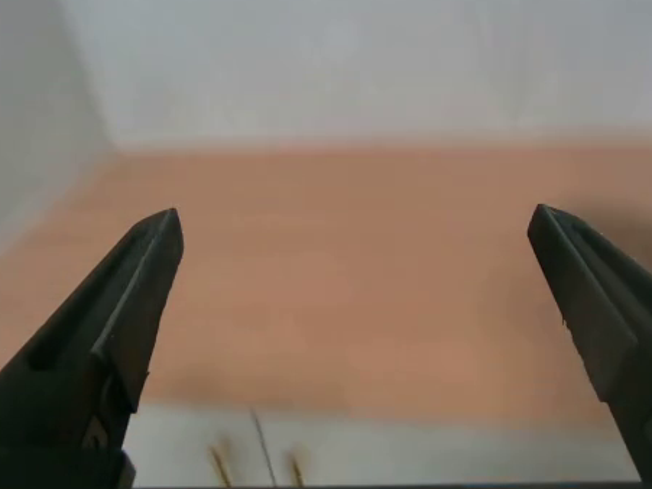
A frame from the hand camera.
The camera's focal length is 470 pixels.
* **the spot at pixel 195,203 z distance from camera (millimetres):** 673
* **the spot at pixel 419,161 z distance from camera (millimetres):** 726
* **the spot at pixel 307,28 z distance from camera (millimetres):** 810
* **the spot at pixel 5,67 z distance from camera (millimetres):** 742
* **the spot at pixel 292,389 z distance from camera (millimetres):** 417
